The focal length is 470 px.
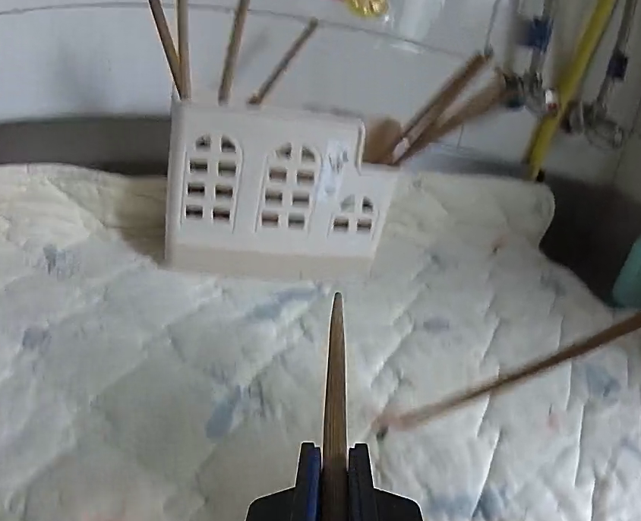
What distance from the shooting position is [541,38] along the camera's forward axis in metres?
0.467

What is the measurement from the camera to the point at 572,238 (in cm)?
65.8

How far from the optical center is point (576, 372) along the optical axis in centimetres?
35.4

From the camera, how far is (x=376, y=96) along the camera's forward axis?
0.488 meters

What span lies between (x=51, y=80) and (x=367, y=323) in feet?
1.216

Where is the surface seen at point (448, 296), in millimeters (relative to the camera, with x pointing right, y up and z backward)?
(121, -32, -432)

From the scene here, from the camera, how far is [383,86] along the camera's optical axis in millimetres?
485

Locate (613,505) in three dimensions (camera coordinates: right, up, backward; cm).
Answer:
(18.8, -14.8, -22.4)

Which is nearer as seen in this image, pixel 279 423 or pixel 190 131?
pixel 279 423

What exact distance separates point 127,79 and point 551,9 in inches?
18.24

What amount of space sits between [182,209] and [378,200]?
16.5cm

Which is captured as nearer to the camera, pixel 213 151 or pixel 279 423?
pixel 279 423

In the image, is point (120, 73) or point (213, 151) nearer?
point (213, 151)

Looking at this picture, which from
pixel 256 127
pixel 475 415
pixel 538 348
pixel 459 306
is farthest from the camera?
pixel 459 306

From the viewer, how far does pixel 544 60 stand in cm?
47.8

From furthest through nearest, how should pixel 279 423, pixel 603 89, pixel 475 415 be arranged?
1. pixel 603 89
2. pixel 475 415
3. pixel 279 423

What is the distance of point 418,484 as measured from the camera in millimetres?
228

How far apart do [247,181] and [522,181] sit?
14.89 inches

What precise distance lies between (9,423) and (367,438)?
207 mm

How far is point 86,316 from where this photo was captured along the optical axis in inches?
11.94

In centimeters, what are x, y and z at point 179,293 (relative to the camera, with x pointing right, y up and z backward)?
(-10.9, -2.3, -35.2)

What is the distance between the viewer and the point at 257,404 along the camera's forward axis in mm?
262

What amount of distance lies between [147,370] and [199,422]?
0.054m
